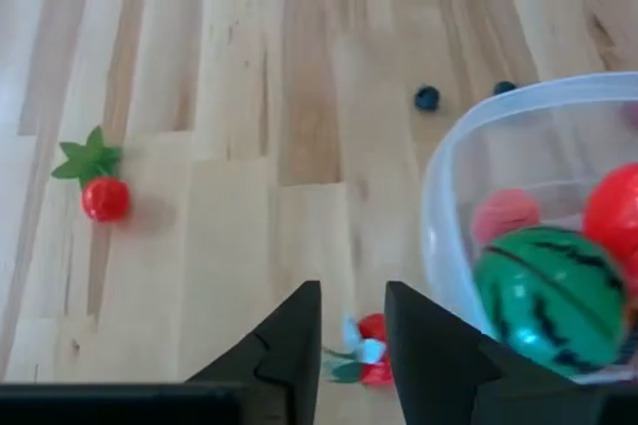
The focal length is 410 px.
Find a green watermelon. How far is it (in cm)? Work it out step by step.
Pixel: (547, 294)
Edge pixels: (531, 227), (579, 374)
Size in pixels = √((579 − 531)² + (374 − 227)²) = 155 px
Physical size ≈ 5.6 cm
Distance from the camera = focal length × physical size ÷ size in pixels = 410 × 5.6 ÷ 155 = 14.8 cm
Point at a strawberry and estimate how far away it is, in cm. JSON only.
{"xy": [370, 371], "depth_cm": 18.3}
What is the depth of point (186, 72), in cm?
27.1
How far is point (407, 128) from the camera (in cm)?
24.8
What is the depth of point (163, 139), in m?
0.25
